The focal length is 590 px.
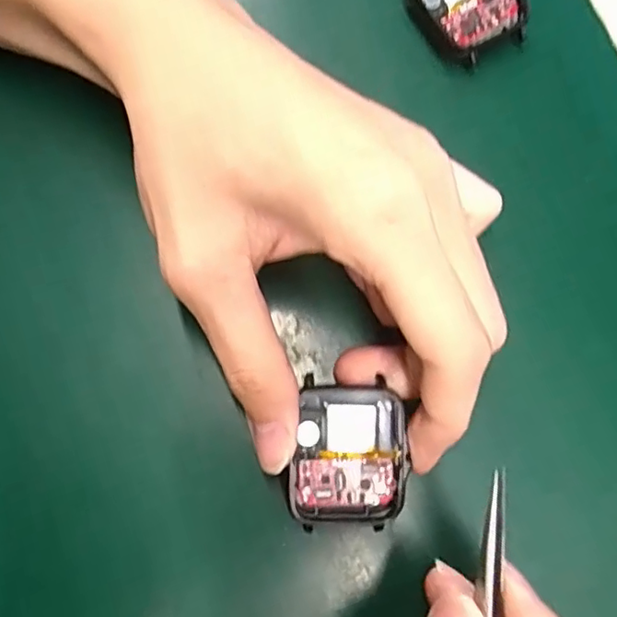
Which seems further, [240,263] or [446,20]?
[446,20]

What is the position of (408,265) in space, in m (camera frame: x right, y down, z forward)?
(0.025, -0.011, 0.149)

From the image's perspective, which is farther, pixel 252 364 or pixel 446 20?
pixel 446 20

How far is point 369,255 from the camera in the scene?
5.82 inches

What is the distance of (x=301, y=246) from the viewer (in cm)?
16.3

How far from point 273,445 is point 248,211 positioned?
0.071 meters

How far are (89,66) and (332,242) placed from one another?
10.3cm

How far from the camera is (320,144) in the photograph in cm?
14.7

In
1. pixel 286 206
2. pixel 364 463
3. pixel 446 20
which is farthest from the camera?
pixel 446 20

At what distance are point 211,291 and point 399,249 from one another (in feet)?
0.178

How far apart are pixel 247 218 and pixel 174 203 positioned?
0.021 m

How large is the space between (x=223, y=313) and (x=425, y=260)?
0.192ft

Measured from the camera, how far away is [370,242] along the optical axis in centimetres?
14.6

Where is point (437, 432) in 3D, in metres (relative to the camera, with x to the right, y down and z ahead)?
(0.038, 0.036, 0.175)

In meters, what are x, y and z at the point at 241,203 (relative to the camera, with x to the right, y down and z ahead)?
(-0.018, -0.029, 0.159)

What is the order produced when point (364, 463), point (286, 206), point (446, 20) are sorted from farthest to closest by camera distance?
1. point (446, 20)
2. point (364, 463)
3. point (286, 206)

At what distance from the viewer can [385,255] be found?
14.7 centimetres

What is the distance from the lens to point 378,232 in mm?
145

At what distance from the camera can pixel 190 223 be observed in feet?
0.532

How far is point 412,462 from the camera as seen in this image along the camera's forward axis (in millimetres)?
186

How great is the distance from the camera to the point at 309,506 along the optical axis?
188 millimetres

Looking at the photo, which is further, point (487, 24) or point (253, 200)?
point (487, 24)
